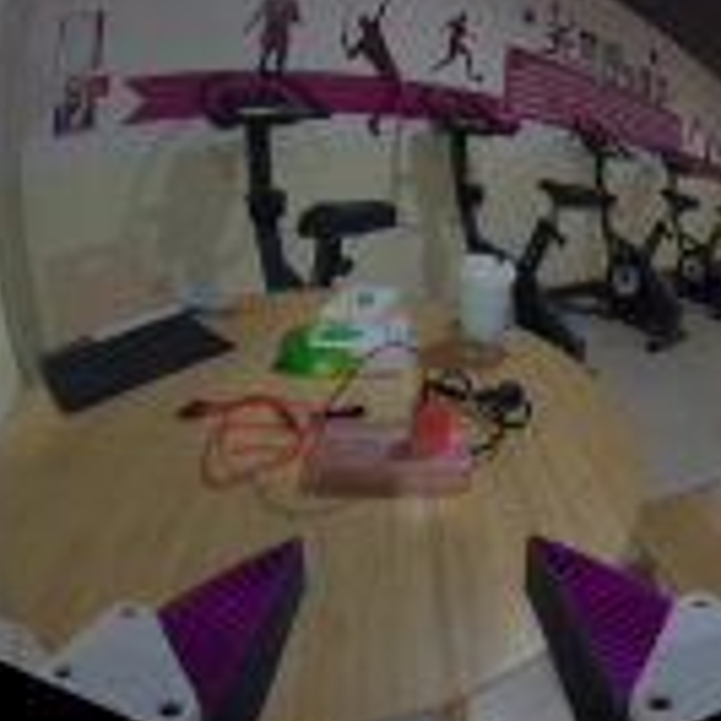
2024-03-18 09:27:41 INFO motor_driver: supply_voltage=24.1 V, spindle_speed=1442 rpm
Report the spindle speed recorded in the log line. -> The recorded spindle speed is 1442 rpm.
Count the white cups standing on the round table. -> One white cup.
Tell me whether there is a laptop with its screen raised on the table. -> No, there is no laptop with a raised screen on the table.
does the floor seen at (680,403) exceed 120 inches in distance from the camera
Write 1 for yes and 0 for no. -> 0
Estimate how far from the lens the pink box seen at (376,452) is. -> 18.4 inches
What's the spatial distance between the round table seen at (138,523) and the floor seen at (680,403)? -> 100.3 inches
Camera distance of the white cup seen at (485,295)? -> 26.8 inches
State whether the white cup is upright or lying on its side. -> The white cup is upright.
